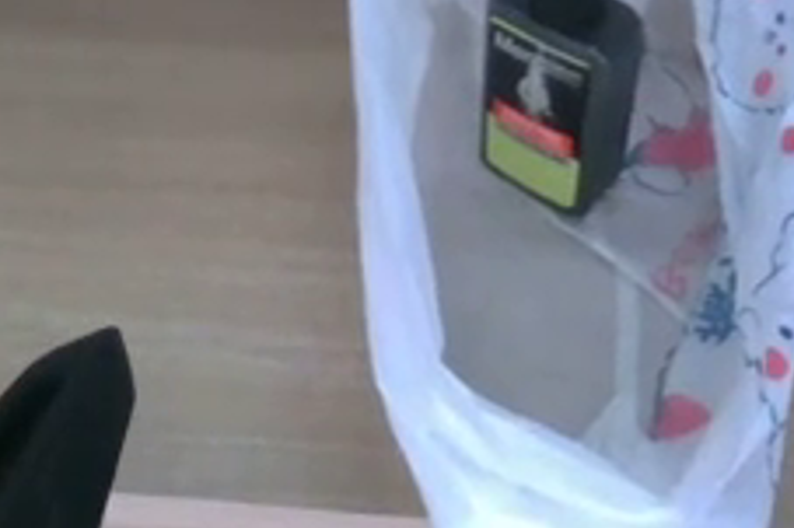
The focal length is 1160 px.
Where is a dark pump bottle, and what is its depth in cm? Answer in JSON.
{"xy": [557, 26], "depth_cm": 44.5}
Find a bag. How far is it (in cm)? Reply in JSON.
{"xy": [582, 340], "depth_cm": 47.9}
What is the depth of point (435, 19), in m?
0.532
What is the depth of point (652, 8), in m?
0.553
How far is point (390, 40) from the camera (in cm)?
44.9
